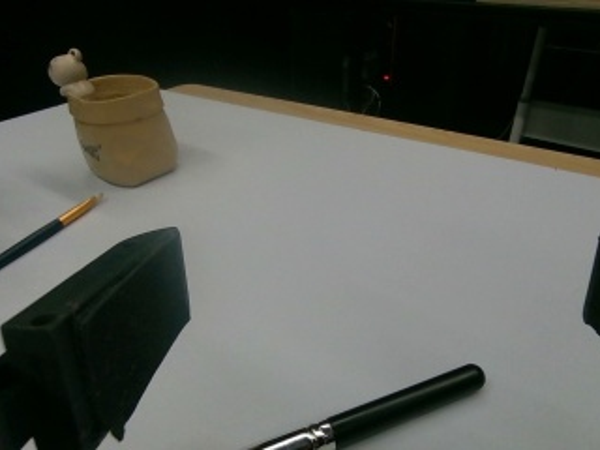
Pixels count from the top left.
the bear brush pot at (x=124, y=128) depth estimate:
0.322 m
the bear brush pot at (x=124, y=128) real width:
0.070 m
